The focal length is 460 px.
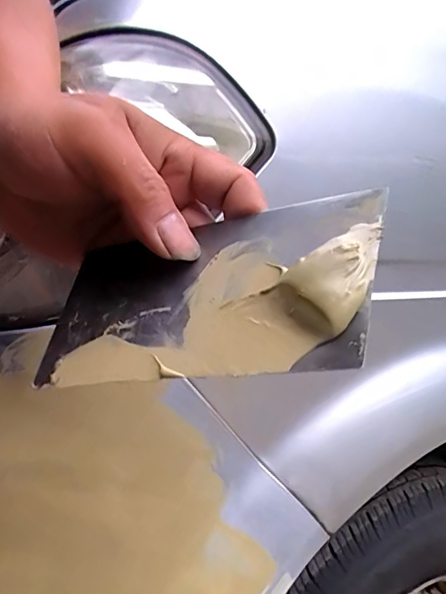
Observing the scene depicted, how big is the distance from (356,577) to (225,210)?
18.25 inches

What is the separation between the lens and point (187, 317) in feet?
0.565

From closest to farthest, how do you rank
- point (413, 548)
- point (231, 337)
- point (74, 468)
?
point (231, 337)
point (74, 468)
point (413, 548)

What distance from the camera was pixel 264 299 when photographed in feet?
0.527

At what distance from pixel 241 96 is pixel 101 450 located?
0.284 m

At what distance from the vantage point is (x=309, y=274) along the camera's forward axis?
150 mm

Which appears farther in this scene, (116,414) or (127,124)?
(116,414)

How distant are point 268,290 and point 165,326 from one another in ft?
0.137

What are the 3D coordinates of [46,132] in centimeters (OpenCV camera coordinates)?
(-6.6, -6.1, 17.0)

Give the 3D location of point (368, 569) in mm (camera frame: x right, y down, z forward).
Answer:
(157, 296, 496)

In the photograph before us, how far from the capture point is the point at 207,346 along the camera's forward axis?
159mm

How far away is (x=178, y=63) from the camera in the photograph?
1.146ft

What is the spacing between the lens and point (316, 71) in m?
0.720

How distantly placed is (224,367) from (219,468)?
0.259 metres

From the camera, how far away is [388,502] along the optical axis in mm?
538

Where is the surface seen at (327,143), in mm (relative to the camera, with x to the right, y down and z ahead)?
(206, -301, 898)

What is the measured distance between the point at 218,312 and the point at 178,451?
226 mm

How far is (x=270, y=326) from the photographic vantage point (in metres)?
0.155

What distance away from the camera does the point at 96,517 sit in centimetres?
33.4

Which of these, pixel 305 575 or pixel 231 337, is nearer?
pixel 231 337

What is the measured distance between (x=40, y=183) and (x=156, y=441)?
22.6 centimetres

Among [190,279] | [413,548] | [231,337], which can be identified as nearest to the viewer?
[231,337]
